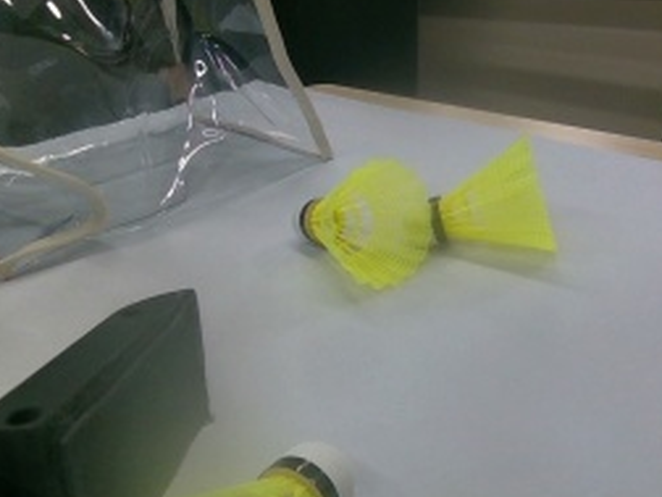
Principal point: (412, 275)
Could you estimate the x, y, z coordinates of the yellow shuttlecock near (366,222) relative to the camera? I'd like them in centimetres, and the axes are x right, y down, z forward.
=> (-2.4, -2.8, 30.0)
